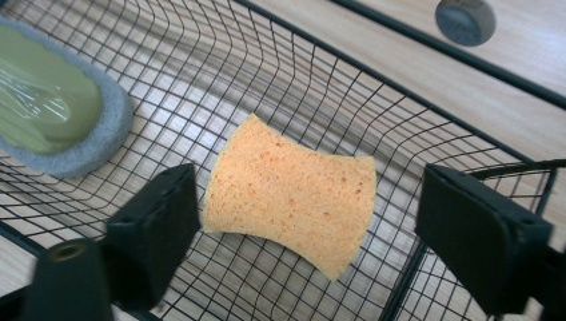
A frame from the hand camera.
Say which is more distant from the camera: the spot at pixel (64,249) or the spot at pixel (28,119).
the spot at pixel (28,119)

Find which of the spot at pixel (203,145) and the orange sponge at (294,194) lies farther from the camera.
the spot at pixel (203,145)

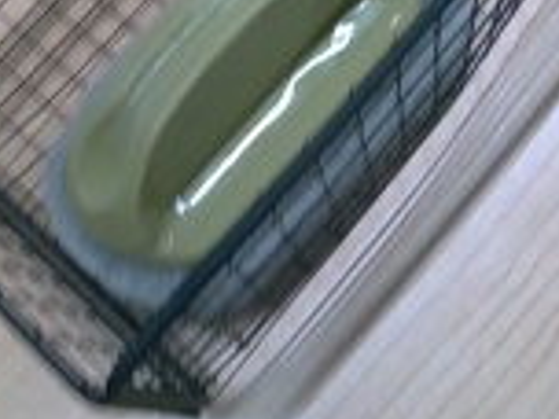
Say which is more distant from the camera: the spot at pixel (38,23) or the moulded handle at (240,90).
the spot at pixel (38,23)

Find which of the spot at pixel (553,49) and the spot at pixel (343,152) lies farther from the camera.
the spot at pixel (553,49)

